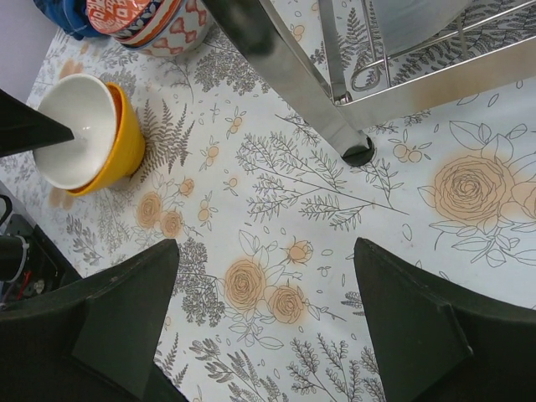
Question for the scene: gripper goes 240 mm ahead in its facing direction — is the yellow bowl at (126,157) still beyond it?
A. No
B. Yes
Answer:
A
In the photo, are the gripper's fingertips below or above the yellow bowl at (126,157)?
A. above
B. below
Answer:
B
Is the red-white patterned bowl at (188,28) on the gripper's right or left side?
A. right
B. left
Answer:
B
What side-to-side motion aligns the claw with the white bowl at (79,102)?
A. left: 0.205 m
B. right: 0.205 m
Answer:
A
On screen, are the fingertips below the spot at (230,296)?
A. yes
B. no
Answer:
B
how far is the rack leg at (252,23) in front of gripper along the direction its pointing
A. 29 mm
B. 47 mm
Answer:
B
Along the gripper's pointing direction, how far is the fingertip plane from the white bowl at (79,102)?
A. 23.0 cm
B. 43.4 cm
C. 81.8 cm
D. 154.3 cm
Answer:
A
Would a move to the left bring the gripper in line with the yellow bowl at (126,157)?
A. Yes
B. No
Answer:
A
